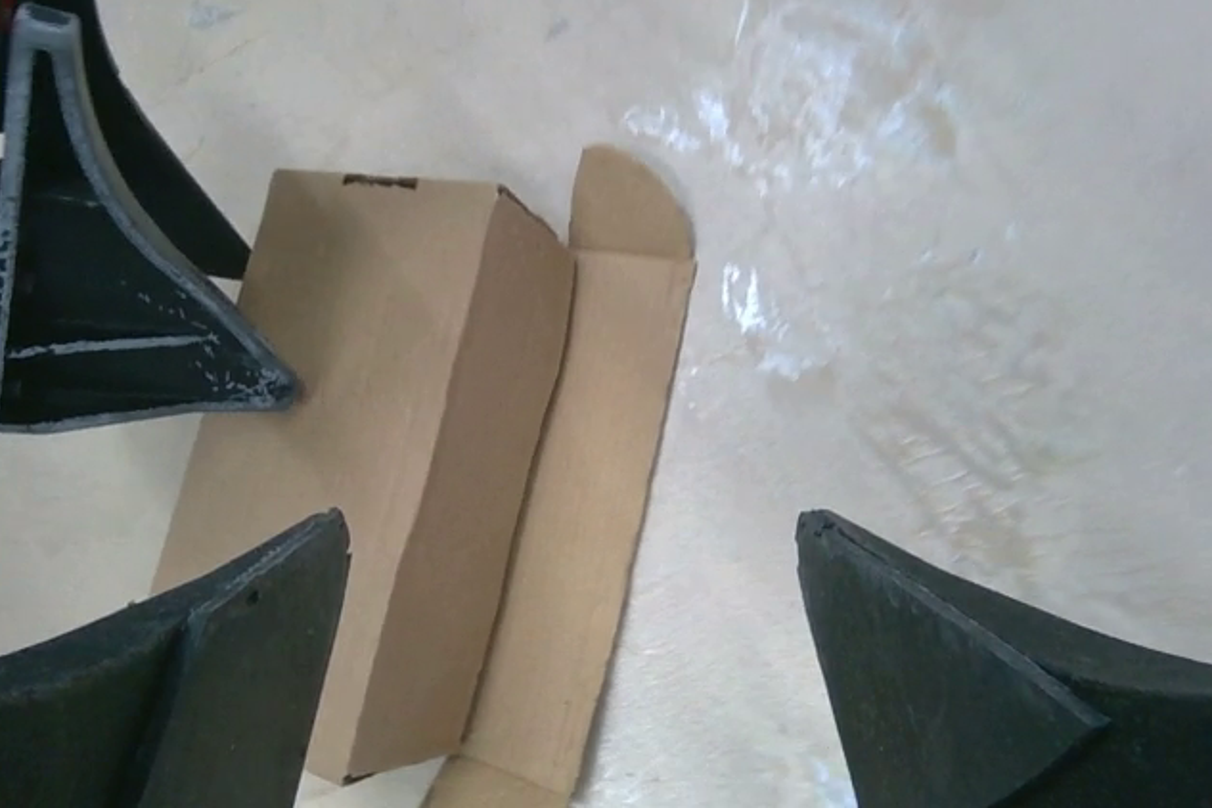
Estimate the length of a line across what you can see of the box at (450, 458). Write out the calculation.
True span ≈ 12.9 cm
Opposite edges: (258, 415), (644, 503)
Span in pixels = sqrt((644 - 258)^2 + (503 - 415)^2) = 396 px
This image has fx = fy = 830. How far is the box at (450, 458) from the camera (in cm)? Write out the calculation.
Distance = focal length * true span / span in pixels = 830 * 12.9 / 396 = 27.0 cm
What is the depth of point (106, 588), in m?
0.340
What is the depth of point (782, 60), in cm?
29.7
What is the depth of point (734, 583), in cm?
25.8
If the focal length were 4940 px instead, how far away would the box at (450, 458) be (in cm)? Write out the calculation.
Distance = focal length * true span / span in pixels = 4940 * 12.9 / 396 = 160.9 cm
